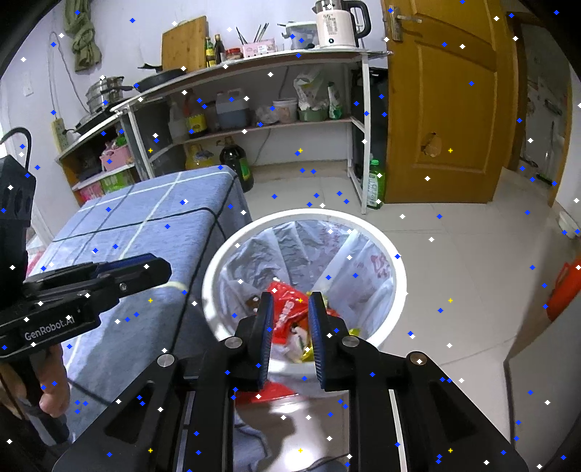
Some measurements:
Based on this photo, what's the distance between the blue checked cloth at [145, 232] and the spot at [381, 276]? Best guess: 372 millimetres.
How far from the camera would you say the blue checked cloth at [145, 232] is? Roughly 324 millimetres.
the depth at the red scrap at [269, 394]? Somewhere near 371 millimetres.
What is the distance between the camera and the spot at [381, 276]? 272 millimetres from the camera.
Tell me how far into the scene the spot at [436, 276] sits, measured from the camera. I'd estimate 676 millimetres.
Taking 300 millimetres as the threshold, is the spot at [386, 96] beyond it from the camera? yes
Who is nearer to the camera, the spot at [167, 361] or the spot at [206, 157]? The spot at [167, 361] is the nearer one.
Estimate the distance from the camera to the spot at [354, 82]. 883 millimetres, roughly.
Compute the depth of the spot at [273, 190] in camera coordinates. I'd estimate 1260 millimetres.
